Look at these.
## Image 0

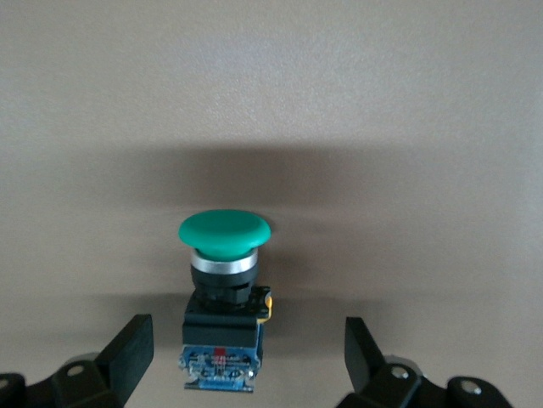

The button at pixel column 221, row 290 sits 5.3 in from the camera.
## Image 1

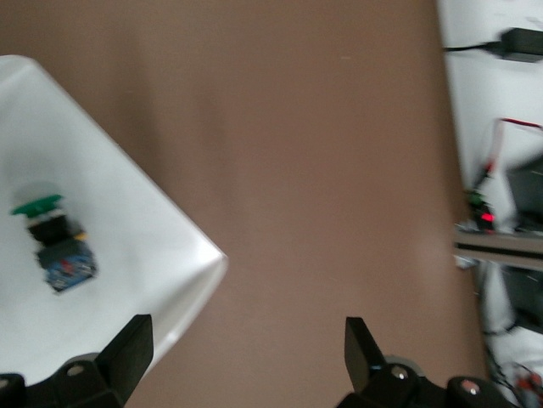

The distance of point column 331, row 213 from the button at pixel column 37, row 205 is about 13.6 in.
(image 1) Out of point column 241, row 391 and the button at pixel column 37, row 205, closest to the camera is the button at pixel column 37, row 205.
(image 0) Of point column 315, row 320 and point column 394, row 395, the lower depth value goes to point column 394, row 395.
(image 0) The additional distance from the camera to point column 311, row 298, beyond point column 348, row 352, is 1.1 in.
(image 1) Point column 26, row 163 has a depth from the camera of 12.8 in.
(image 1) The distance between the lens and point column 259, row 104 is 16.8 in.
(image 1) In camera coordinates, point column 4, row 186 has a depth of 12.6 in.
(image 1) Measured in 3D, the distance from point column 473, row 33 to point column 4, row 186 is 28.0 in.
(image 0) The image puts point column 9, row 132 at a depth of 6.1 in.
